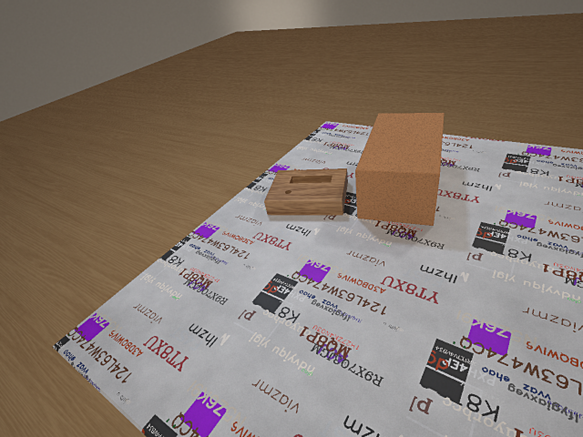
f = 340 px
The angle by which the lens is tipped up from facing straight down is 53°.
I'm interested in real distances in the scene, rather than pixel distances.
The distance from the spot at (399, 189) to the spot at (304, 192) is 12 centimeters.
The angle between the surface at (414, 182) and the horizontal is 90°.
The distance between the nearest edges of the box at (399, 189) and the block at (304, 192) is 2 centimeters.
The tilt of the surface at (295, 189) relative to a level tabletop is 1°.
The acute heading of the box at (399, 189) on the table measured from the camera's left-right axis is 70°.
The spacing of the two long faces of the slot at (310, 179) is 2 centimeters.
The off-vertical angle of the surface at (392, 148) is 90°.
